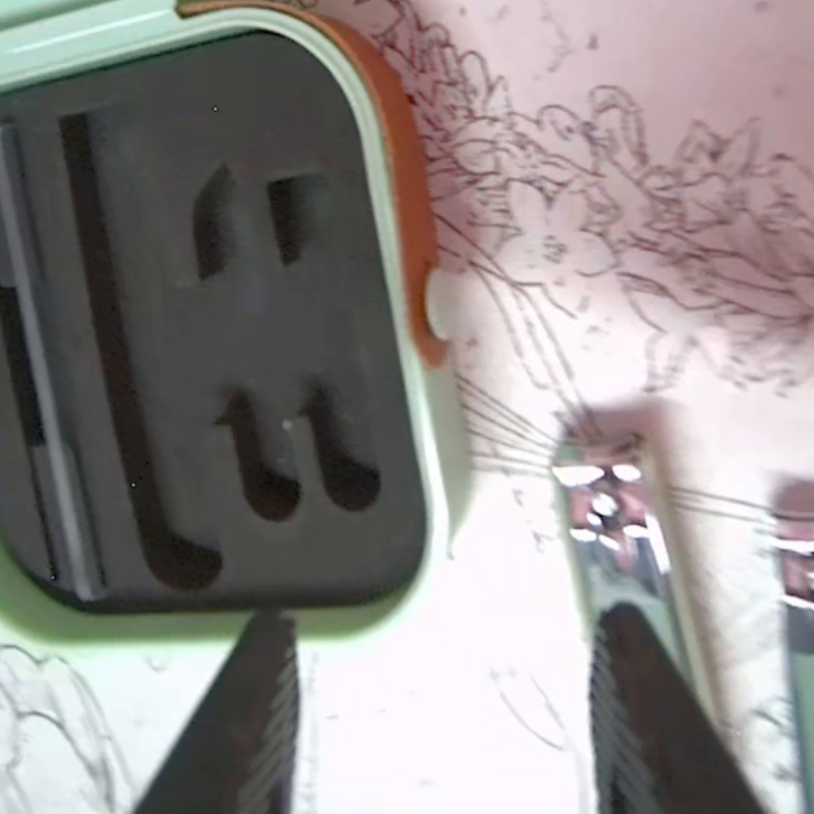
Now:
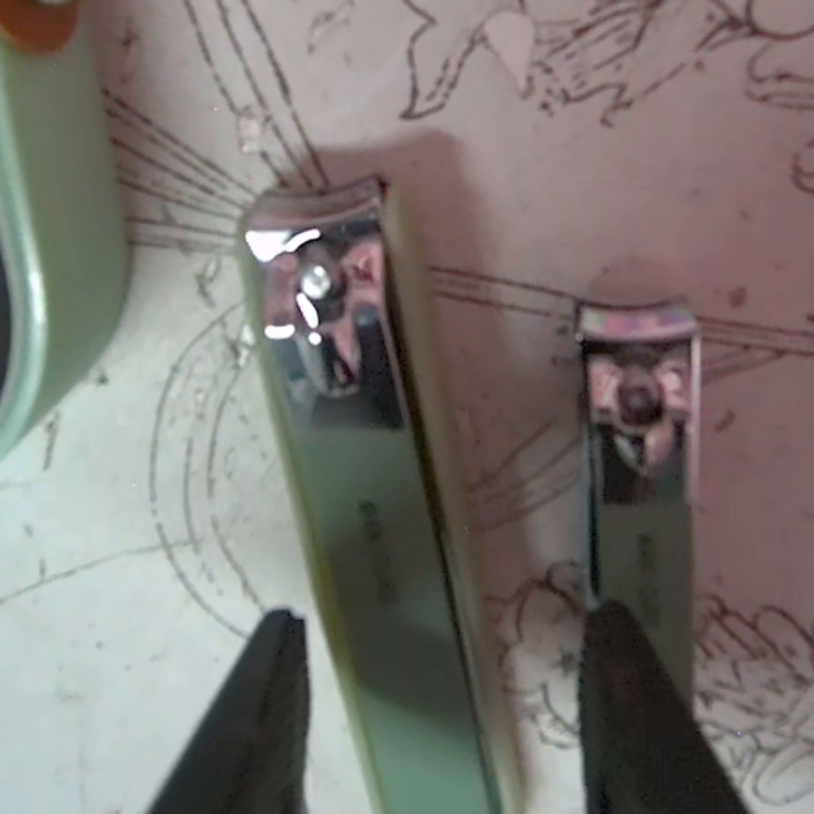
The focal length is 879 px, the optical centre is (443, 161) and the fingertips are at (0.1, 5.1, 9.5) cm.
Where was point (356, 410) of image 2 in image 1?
[629, 585]
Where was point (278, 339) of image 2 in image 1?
[582, 539]
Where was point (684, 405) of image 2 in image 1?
out of view
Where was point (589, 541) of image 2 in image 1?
[790, 681]
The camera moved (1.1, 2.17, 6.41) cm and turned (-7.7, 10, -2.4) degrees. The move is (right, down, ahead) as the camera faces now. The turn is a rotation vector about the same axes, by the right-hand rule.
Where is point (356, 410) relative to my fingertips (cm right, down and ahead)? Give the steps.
Match in image 1: (629, 585)
Lens distortion: small
With the camera's turn undone = (629, 585) rotated by (7.7, -10, 2.4) degrees = (453, 445)
Shift in x = 453 - 356 = 97 px
Pixels from centre = 453 - 443 = 10 px
Depth = (focal length * move right - pixels from centre * move ahead) / shift = (879 * 1.1 - 10 * 6.41) / 97 = (966.9 - 64.1) / 97 = 902.8 / 97 = 9.3 cm
Right of the camera = (x - centre x) * depth / focal length = (356 - 443) * 9.3 / 879 = -0.9 cm
Down from the camera = (y - centre y) * depth / focal length = (410 - 161) * 9.3 / 879 = 2.6 cm
From the fingertips = (right, down, depth) - fingertips = (-0.9, 2.6, 9.3) - (0.1, 5.1, 9.5) = (-1.0, -2.5, -0.2) cm
Between the fingers? no
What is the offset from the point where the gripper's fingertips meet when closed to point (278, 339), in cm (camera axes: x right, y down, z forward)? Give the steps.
Match in image 1: (582, 539)
Lens distortion: small
With the camera's turn undone = (582, 539) rotated by (7.7, -10, 2.4) degrees = (412, 405)
Shift in x = 412 - 278 = 134 px
Pixels from centre = 412 - 443 = -31 px
Depth = (focal length * move right - pixels from centre * move ahead) / shift = (879 * 1.1 - (-31) * 6.41) / 134 = (966.9 - (-198.71)) / 134 = 1165.61 / 134 = 8.7 cm
Right of the camera ≈ -1.6 cm
Down from the camera ≈ 1.6 cm
From the fingertips = (right, down, depth) - fingertips = (-1.6, 1.6, 8.7) - (0.1, 5.1, 9.5) = (-1.7, -3.5, -0.8) cm
Between the fingers? no
